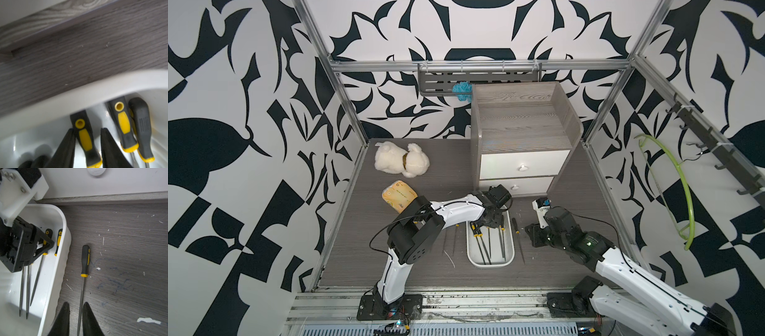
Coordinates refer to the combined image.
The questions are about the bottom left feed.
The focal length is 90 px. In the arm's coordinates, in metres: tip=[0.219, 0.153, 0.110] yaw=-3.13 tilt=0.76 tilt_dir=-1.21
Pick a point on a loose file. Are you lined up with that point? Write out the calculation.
Loose file: pixel (84, 260)
Going straight down, the gripper lands at: (93, 292)
Offset right in the picture ≈ -0.013 m
Offset up in the picture ≈ 0.057 m
Picture right, in the arm's axes = (cos(yaw), sin(yaw)) = (cos(-3.13), sin(-3.13)) = (-1.000, -0.012)
Picture up, in the arm's axes = (-sin(yaw), cos(yaw)) = (0.012, -1.000)
Move = offset right · picture right + offset up · picture up = -0.013 · (-1.000, -0.012) + 0.057 · (0.012, -1.000) = (0.014, -0.057) m
New position = tip + move = (0.219, 0.153) + (0.014, -0.057) = (0.233, 0.096) m
Length of the move = √(0.014² + (-0.057)²) = 0.059 m
Lined up (within 0.02 m)? 0.059 ≥ 0.02, so no
